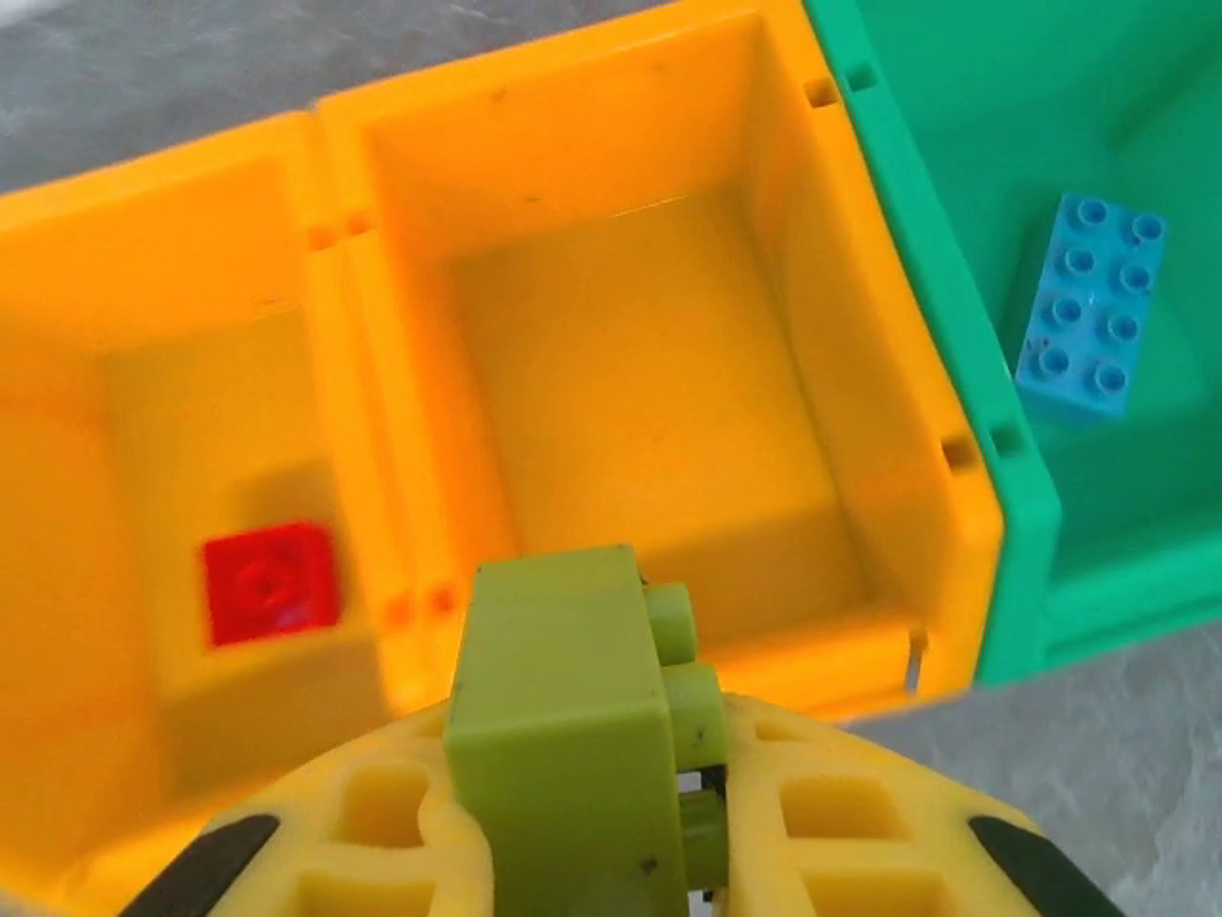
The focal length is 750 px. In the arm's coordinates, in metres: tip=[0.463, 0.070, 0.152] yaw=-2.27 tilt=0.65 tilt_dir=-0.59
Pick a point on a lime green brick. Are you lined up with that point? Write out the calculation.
Lime green brick: pixel (564, 698)
Going straight down, the gripper lands at: (654, 652)
Gap right in the picture ≈ -0.002 m
Gap up in the picture ≈ 0.009 m (as if seen from straight overhead; perspective puts the point's pixel below the landing spot)
Picture right, in the arm's axes = (cos(yaw), sin(yaw)) = (cos(-2.27), sin(-2.27)) = (-0.644, -0.765)
Picture up, in the arm's axes = (-sin(yaw), cos(yaw)) = (0.765, -0.644)
Move = gap right × picture right + gap up × picture up = -0.002 × (-0.644, -0.765) + 0.009 × (0.765, -0.644) = (0.008, -0.004) m
Target = tip + move = (0.463, 0.070) + (0.008, -0.004) = (0.471, 0.066) m
Length of the move = √(0.008² + (-0.004)²) = 0.009 m
Lined up (within 0.02 m)? 0.009 < 0.02, so yes
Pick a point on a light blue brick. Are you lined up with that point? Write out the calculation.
Light blue brick: pixel (1089, 308)
Going straight down, the gripper lands at: (654, 652)
Gap right in the picture ≈ 0.128 m
Gap up in the picture ≈ 0.099 m
Picture right, in the arm's axes = (cos(yaw), sin(yaw)) = (cos(-2.27), sin(-2.27)) = (-0.644, -0.765)
Picture up, in the arm's axes = (-sin(yaw), cos(yaw)) = (0.765, -0.644)
Move = gap right × picture right + gap up × picture up = 0.128 × (-0.644, -0.765) + 0.099 × (0.765, -0.644) = (-0.007, -0.162) m
Target = tip + move = (0.463, 0.070) + (-0.007, -0.162) = (0.456, -0.092) m
Length of the move = √((-0.007)² + (-0.162)²) = 0.162 m
Lined up (within 0.02 m)? 0.162 ≥ 0.02, so no
